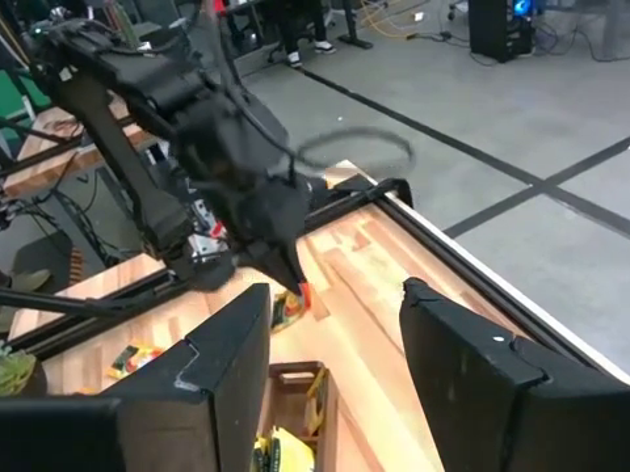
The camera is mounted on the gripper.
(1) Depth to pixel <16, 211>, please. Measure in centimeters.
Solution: 163.2 centimeters.
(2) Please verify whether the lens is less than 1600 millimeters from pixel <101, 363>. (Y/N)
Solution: Y.
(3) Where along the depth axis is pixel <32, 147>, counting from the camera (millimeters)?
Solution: 1715 millimeters.
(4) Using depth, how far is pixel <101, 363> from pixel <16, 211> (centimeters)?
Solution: 130.9 centimeters.
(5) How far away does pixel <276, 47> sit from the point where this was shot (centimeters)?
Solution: 503.7 centimeters.
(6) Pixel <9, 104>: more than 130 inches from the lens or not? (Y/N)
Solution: N.
